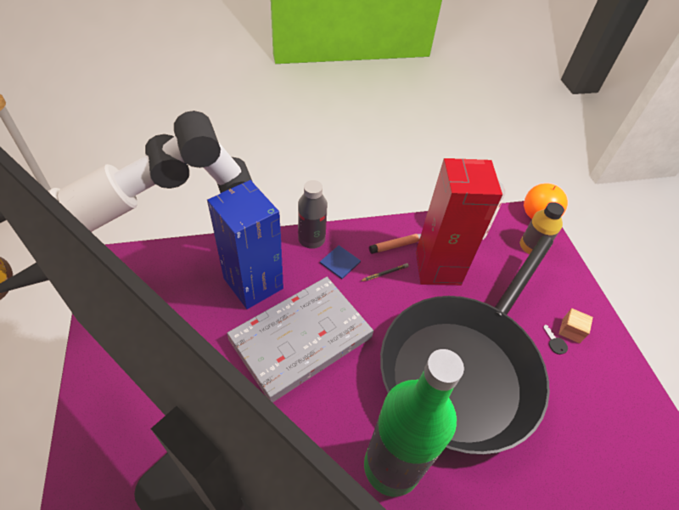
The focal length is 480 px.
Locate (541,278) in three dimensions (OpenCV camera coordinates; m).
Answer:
(0.357, 0.041, 0.852)

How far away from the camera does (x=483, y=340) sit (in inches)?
30.02

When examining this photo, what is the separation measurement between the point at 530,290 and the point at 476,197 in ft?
0.86

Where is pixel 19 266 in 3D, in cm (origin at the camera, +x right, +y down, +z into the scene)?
(-108.8, 3.9, 164.2)

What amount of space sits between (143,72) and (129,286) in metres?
2.50

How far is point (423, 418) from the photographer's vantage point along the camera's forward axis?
1.479 feet

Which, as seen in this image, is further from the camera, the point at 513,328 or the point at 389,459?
the point at 513,328

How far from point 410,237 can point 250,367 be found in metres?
0.37

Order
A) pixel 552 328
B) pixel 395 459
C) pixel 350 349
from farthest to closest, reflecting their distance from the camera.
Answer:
pixel 552 328, pixel 350 349, pixel 395 459

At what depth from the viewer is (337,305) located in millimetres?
762

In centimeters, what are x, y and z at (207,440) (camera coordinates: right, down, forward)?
(-10.3, 14.4, 37.6)

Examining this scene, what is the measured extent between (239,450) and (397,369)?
0.44 meters

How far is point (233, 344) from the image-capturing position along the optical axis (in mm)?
718

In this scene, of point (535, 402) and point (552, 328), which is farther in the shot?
point (552, 328)

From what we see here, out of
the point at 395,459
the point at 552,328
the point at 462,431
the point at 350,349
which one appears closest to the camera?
the point at 395,459

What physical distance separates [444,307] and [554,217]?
0.822 feet

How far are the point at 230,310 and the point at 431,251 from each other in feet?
1.09

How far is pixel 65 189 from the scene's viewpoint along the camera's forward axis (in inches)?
25.78

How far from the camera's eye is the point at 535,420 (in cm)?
65.1

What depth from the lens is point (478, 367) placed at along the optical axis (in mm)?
733

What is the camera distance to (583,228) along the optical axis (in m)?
1.92

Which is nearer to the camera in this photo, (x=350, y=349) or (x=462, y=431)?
(x=462, y=431)

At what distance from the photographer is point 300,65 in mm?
2527
